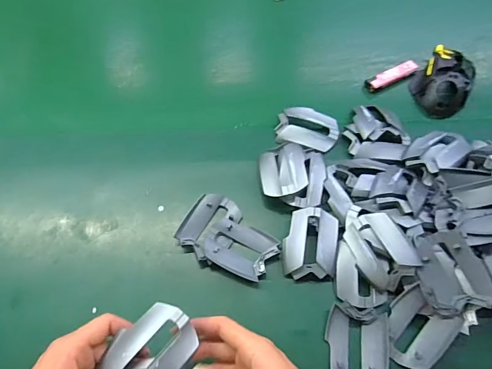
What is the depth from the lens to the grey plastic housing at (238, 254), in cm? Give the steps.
Edges: (198, 242), (264, 273)
Real size across the line of sight ≈ 8.4 cm
Apparent size = √((264 - 198)² + (273 - 242)²) = 73 px
Focal length ≈ 390 px
Distance from the camera = focal length × real size / apparent size = 390 × 8.4 / 73 = 44.9 cm
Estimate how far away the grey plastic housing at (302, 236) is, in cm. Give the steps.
Edges: (317, 207), (318, 279)
Real size across the line of sight ≈ 8.3 cm
Apparent size = √((318 - 317)² + (279 - 207)²) = 72 px
Distance from the camera = focal length × real size / apparent size = 390 × 8.3 / 72 = 45.0 cm
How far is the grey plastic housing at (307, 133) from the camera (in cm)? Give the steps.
Edges: (278, 122), (339, 137)
Real size across the line of sight ≈ 8.2 cm
Apparent size = √((339 - 278)² + (137 - 122)²) = 63 px
Distance from the camera = focal length × real size / apparent size = 390 × 8.2 / 63 = 50.8 cm
